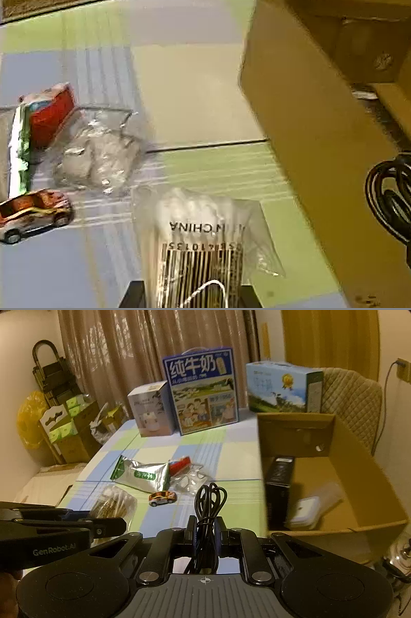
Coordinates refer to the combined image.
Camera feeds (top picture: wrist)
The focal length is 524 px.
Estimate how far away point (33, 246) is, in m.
0.369
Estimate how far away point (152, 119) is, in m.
0.494
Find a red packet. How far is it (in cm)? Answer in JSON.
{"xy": [49, 104], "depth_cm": 42.4}
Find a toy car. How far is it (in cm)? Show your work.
Pixel: (30, 214)
Edges: (22, 195), (36, 234)
Span in pixels = √((36 - 22)² + (234 - 195)²) = 41 px
Physical span ≈ 3.1 cm
Depth = focal length × physical span / span in pixels = 524 × 3.1 / 41 = 39.6 cm
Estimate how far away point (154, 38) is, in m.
0.601
